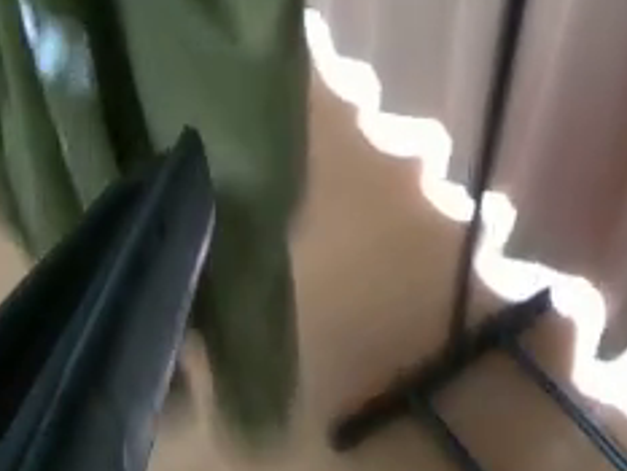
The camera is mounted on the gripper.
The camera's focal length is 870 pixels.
Depth comparison of the spot at (569,410) and the spot at (404,141): the farther is the spot at (404,141).
The spot at (370,353) has a depth from the camera of 120 centimeters.
The camera is separated from the spot at (348,308) by 125 centimeters.
